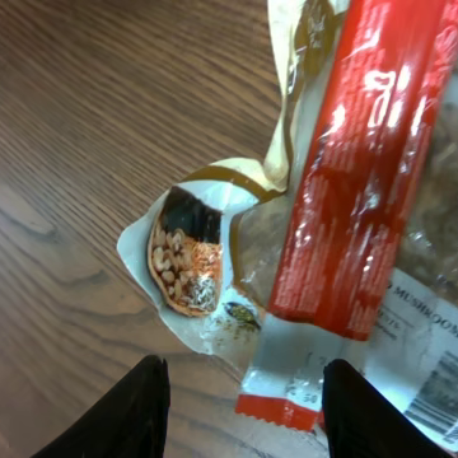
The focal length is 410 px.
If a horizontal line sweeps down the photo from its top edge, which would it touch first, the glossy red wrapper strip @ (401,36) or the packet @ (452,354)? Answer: The glossy red wrapper strip.
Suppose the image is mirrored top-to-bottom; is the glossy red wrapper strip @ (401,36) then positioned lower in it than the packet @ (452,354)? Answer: Yes.
